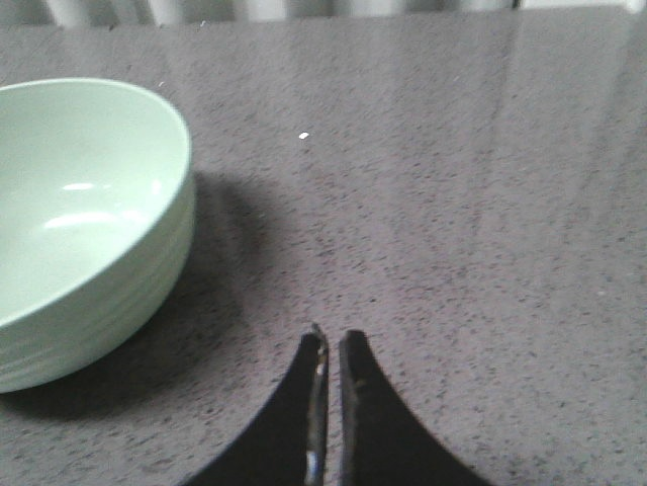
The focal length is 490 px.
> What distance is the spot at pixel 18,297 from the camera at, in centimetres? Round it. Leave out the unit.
30
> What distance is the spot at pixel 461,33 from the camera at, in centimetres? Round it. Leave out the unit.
53
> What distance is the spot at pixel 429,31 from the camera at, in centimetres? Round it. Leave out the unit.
54
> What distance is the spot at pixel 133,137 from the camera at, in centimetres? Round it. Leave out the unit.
31
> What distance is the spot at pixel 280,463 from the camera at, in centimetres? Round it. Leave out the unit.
7
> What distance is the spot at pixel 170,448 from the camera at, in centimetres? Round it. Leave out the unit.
24
